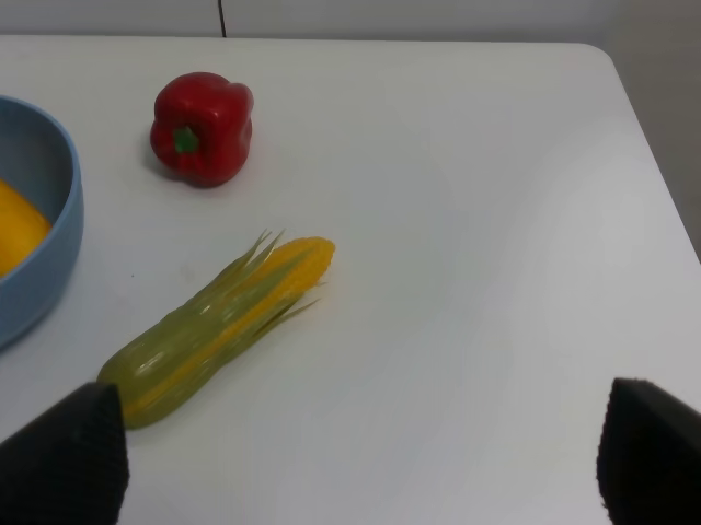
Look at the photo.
What's the extra depth of pixel (346, 79) beyond pixel (129, 424)?

Depth-wise, pixel (346, 79) exceeds pixel (129, 424) by 0.243 metres.

Is the distance from the camera to pixel (175, 266) smaller than the distance from the camera to pixel (638, 96)?

yes

What's the depth to pixel (171, 178)?

The z-distance from the camera to pixel (171, 178) is 0.544 metres.

Say how far pixel (346, 79) is from pixel (171, 178).

The distance from pixel (346, 79) to pixel (171, 178) is 0.200 metres.

how far away is pixel (53, 83) from the camera in this shot

Along the camera's viewing axis, pixel (53, 83) is 0.618 metres out.

